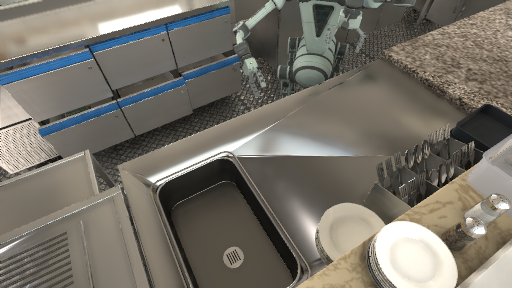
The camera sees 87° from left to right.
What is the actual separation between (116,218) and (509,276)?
91.1cm

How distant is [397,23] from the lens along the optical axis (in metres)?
3.319

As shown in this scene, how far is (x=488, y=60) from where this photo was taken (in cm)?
130.2

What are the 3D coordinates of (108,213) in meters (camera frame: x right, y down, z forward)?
(-0.451, 0.213, 0.827)

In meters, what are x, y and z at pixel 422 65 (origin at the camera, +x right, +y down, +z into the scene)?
(0.789, -0.372, 1.281)

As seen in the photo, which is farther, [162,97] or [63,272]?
[162,97]

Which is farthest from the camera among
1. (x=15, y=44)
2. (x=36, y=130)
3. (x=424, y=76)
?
(x=36, y=130)

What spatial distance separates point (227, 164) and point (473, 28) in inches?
61.74

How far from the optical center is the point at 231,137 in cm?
104.4

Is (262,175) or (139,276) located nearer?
(139,276)

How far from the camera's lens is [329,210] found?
0.766m

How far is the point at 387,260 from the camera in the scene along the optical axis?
0.436 m

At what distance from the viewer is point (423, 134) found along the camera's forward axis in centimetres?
104.6

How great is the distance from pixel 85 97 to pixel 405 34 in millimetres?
3315

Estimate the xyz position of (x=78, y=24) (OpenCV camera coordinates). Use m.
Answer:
(-1.065, -0.717, 1.622)

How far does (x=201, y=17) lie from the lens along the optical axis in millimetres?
1799

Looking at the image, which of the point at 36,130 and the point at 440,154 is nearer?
the point at 440,154

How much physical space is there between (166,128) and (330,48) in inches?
55.55

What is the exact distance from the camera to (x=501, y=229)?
20.90 inches

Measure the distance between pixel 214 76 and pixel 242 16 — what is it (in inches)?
36.16

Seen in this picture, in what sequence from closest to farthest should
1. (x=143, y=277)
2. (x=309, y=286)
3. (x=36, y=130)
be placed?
(x=309, y=286), (x=143, y=277), (x=36, y=130)

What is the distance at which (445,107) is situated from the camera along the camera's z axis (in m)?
1.141

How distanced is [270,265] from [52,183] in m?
0.838
